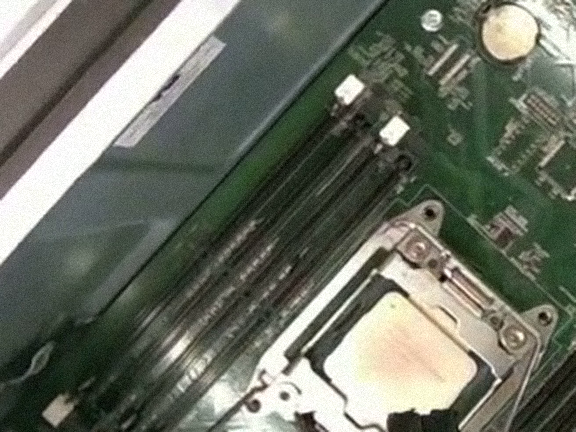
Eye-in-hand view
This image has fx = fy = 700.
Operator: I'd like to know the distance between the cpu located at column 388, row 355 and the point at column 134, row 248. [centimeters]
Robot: 9.3 cm.
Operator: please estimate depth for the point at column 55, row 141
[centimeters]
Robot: 10.7 cm.
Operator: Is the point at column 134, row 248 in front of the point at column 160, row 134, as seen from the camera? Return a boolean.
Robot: False
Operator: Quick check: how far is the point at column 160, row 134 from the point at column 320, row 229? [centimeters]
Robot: 10.0 cm.
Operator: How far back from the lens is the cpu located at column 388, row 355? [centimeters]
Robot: 24.3 cm.
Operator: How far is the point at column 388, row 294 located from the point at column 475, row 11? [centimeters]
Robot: 10.6 cm.
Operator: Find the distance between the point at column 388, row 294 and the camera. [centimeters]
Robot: 24.2 cm.
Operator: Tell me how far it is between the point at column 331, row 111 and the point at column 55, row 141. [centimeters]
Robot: 14.7 cm.
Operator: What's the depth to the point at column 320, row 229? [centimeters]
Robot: 25.1 cm.
